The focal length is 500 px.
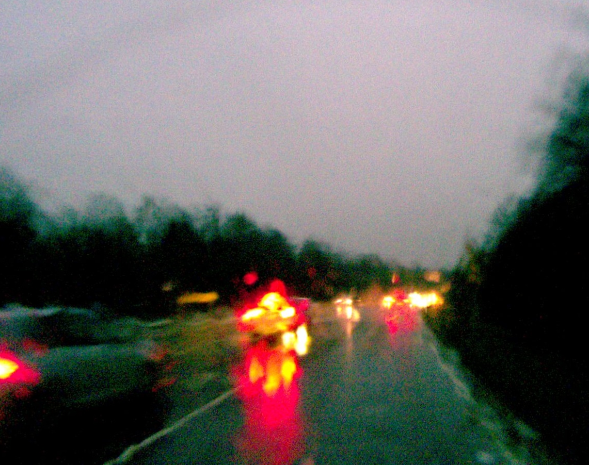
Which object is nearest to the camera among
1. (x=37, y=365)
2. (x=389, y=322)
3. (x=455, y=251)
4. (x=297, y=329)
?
(x=37, y=365)

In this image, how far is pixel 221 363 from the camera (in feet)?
110

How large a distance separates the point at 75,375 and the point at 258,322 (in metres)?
12.2

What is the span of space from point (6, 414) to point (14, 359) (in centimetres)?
50

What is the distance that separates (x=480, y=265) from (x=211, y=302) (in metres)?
20.7

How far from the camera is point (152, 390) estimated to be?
25.2ft

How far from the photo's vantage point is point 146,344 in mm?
7715

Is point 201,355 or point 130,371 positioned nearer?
point 130,371

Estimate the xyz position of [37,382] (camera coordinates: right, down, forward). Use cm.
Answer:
(-253, 151, 537)

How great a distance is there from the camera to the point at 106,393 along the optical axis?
6566 millimetres

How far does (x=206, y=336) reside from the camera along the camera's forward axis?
111ft

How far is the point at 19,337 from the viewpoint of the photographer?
5.41 m

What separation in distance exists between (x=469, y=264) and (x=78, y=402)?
1568 centimetres

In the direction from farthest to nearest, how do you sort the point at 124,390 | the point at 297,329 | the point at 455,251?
the point at 455,251
the point at 297,329
the point at 124,390

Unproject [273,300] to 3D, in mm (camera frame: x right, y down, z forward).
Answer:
(-666, 2401, 18038)

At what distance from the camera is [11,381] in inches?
198

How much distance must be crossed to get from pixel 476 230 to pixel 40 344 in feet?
53.1

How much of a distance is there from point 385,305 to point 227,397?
113ft

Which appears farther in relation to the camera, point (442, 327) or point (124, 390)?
point (442, 327)

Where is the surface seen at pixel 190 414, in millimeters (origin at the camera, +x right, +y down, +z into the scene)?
(-1321, 2344, 6606)

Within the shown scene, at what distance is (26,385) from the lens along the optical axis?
5.19 meters

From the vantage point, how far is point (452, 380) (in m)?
8.43

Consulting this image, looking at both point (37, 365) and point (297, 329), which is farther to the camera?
point (297, 329)
